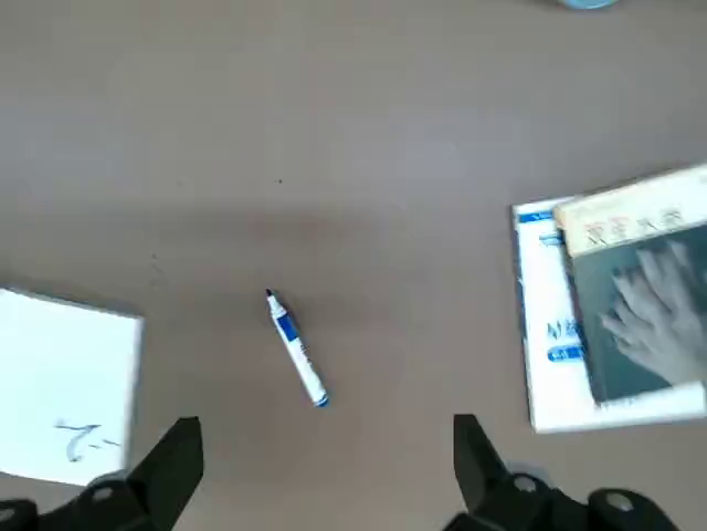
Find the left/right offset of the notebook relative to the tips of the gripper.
Left by 31.2 cm
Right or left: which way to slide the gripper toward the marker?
Left
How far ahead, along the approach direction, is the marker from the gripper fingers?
About 27.9 cm
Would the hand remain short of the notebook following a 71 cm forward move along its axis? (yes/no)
No
